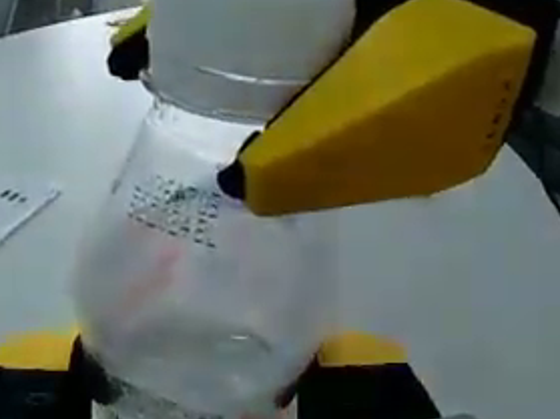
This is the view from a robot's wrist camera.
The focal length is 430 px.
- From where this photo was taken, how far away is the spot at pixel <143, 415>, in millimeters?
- Close to 86 mm.
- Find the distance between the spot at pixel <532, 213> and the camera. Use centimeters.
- About 46.9 cm from the camera.
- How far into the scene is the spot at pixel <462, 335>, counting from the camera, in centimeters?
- I'd say 28.2 cm.
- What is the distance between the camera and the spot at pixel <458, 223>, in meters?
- About 0.422 m from the camera.
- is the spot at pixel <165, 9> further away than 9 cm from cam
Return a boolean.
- false
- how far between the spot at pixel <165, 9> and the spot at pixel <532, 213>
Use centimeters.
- Looks like 53.7 cm.
